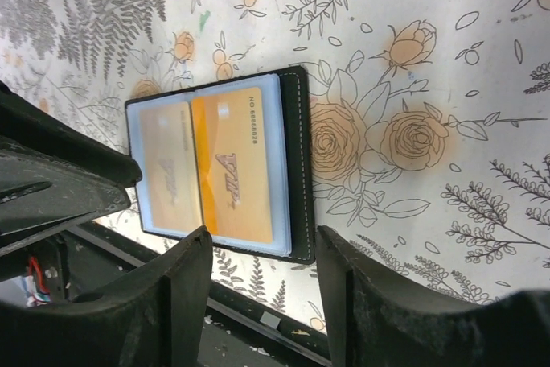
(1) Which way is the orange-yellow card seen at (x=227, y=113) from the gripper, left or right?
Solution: left
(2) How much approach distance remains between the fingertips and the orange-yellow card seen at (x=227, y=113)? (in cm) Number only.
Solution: 7.8
